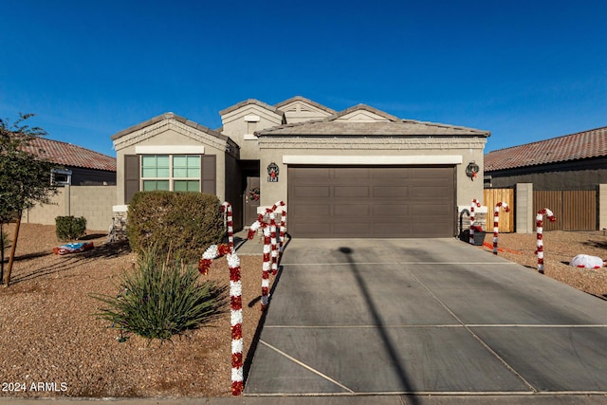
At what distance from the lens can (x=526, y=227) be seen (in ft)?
41.2

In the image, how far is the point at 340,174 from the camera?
10.6 metres

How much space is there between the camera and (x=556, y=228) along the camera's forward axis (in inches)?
536

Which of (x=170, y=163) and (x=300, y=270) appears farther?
(x=170, y=163)

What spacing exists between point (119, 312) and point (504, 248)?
10.2 meters

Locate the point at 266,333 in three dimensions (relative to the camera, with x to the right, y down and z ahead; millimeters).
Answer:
(-476, 1662, 3891)

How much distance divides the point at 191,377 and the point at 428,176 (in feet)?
31.7

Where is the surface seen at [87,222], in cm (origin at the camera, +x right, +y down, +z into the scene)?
(-916, 85, 1302)

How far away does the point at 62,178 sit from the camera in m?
18.4

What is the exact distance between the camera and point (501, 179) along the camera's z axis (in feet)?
71.8

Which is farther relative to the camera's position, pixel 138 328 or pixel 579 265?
pixel 579 265

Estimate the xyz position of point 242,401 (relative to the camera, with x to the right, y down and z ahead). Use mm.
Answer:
(-535, 1741, 2680)

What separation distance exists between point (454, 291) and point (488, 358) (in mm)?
2130

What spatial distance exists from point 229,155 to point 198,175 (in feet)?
4.68

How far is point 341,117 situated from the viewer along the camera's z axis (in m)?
12.7

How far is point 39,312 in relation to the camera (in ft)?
14.4

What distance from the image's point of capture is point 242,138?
13.7 meters

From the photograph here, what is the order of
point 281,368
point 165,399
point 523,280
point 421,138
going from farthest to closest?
1. point 421,138
2. point 523,280
3. point 281,368
4. point 165,399

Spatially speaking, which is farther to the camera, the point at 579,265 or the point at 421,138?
the point at 421,138

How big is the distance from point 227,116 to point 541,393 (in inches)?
544

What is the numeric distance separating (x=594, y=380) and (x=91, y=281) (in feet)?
24.4

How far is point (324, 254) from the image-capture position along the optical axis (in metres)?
8.13

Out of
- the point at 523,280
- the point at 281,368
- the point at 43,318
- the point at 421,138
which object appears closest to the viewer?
the point at 281,368
